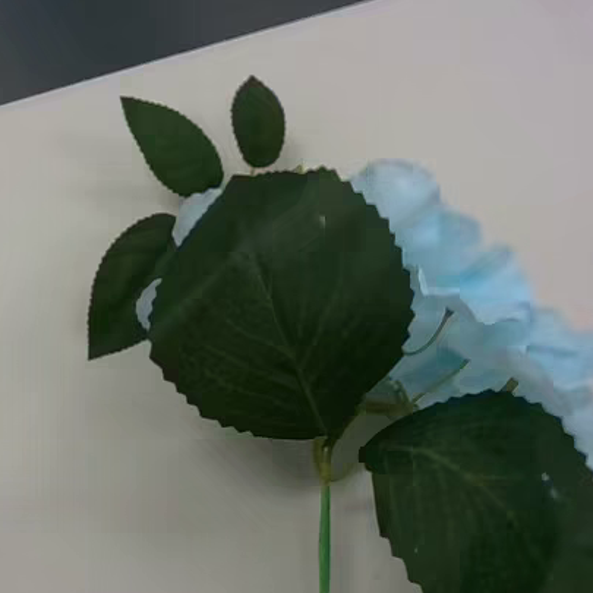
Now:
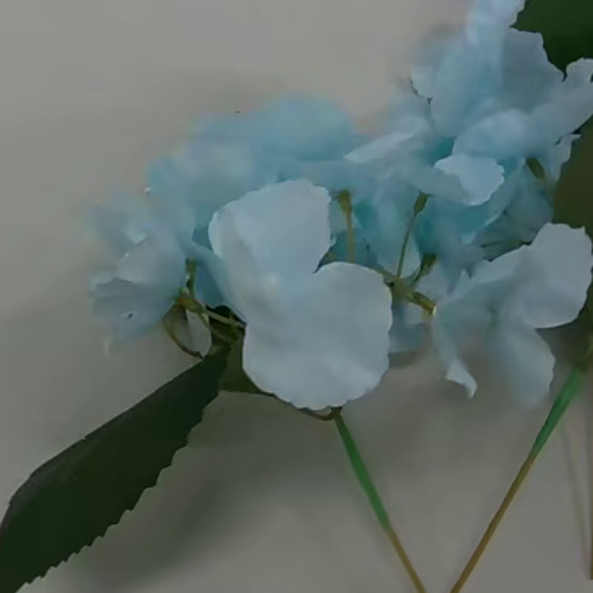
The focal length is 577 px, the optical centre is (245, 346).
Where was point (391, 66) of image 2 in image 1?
out of view
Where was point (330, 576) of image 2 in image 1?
out of view
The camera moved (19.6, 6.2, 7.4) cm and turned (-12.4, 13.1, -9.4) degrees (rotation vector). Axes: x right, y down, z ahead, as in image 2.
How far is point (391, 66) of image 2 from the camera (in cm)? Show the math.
In image 1: out of view, so can't triangulate
Depth ≈ 28.4 cm
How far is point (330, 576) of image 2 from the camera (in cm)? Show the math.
In image 1: out of view, so can't triangulate
Depth ≈ 23.3 cm
